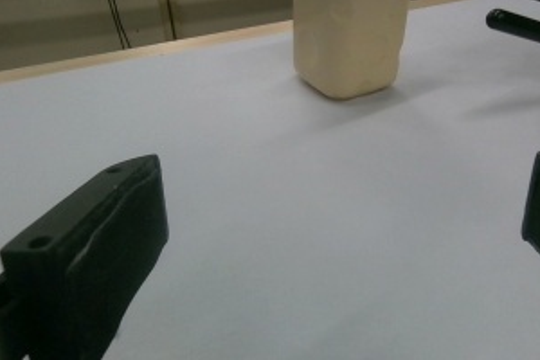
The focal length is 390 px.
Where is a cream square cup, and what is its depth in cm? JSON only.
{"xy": [351, 0], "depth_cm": 29.4}
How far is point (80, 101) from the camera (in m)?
0.344
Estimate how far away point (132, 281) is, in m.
0.076
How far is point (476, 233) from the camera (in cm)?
22.5
